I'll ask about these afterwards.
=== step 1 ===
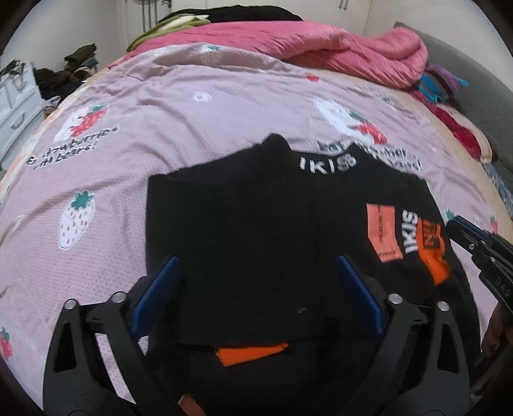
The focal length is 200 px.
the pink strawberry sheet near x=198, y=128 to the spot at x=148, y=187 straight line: 12.2cm.
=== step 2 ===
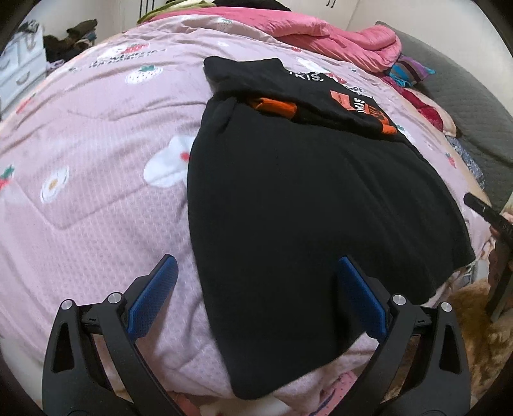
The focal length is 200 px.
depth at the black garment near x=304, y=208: 13.2cm.
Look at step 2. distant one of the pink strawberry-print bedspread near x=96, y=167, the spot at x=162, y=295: The pink strawberry-print bedspread near x=96, y=167.
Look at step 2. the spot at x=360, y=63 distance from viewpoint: 85.8cm.
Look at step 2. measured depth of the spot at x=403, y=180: 20.8cm.
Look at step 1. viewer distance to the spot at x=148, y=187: 17.8cm.
